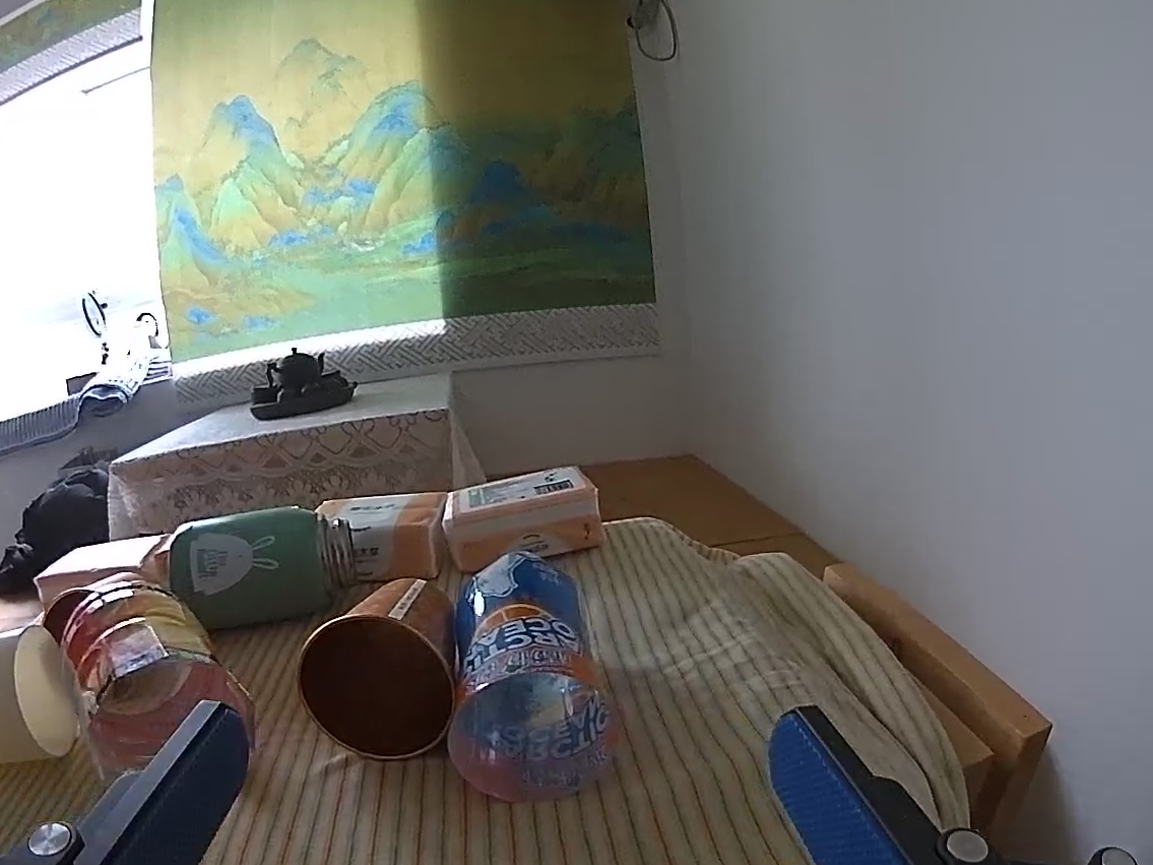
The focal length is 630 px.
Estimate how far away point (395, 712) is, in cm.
28.3
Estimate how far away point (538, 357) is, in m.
1.797
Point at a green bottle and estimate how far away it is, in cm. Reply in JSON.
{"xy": [262, 566], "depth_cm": 38.3}
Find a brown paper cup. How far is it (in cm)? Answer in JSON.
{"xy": [376, 672], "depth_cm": 28.2}
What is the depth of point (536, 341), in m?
1.779
